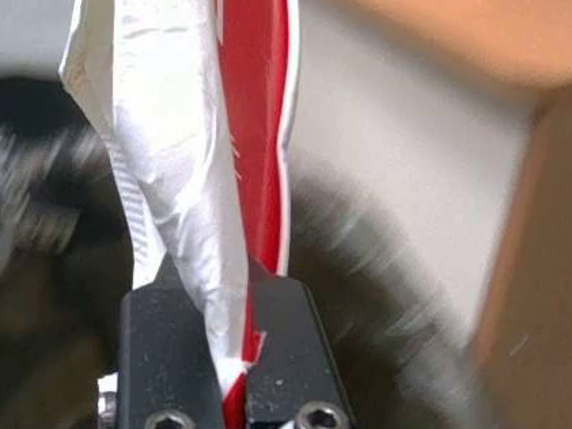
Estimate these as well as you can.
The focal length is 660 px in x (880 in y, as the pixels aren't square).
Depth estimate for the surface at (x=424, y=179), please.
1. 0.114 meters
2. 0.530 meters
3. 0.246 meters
2
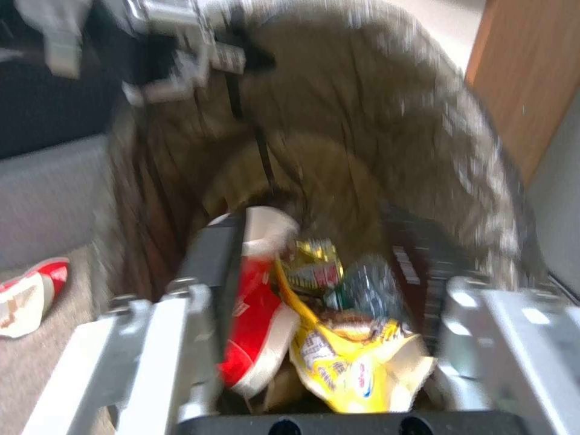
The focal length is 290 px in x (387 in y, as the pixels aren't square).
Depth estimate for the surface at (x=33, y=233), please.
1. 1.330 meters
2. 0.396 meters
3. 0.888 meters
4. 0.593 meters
4
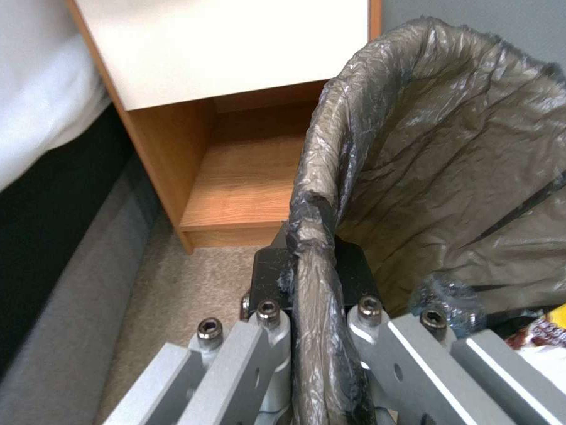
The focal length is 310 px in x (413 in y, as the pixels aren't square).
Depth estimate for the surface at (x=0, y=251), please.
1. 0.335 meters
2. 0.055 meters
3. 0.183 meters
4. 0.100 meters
1
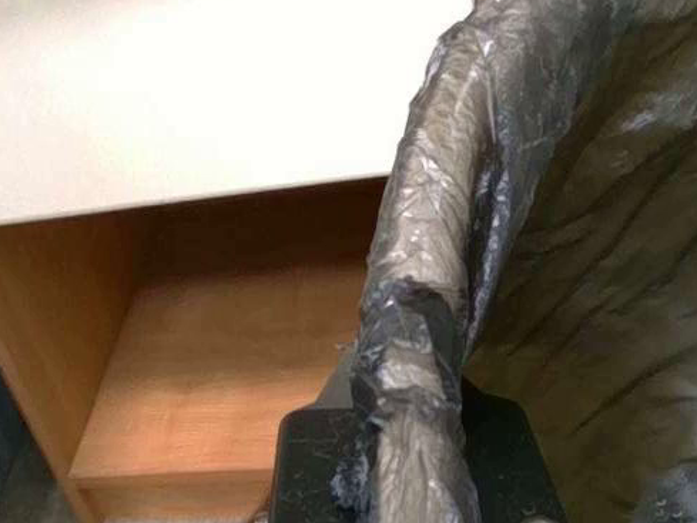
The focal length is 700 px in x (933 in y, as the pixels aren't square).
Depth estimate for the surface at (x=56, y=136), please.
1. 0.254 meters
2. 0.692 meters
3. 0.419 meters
3
